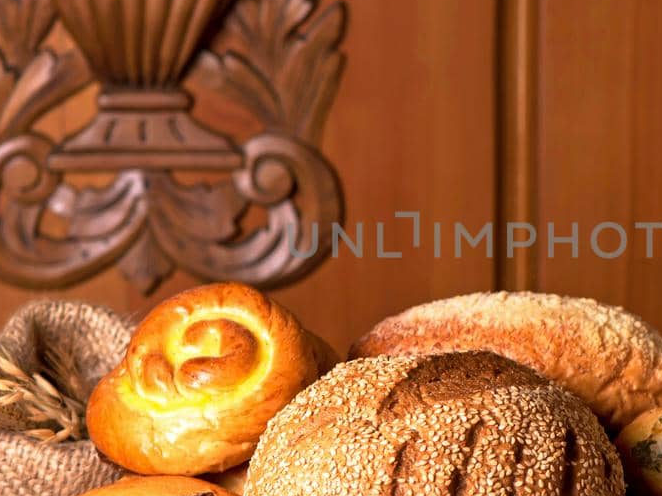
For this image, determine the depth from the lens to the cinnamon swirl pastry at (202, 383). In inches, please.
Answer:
44.4 inches
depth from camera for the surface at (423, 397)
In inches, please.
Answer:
41.8 inches
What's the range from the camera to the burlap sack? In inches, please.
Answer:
50.0 inches
